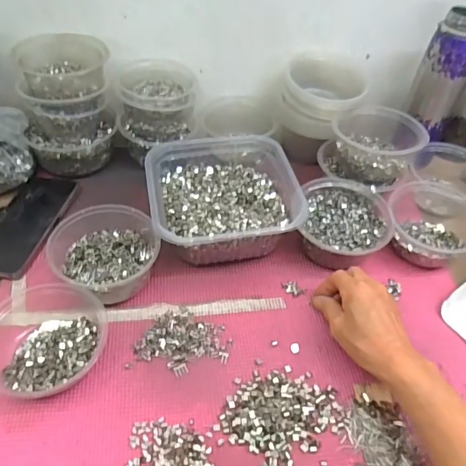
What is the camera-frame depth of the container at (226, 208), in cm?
55.2
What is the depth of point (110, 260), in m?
0.458
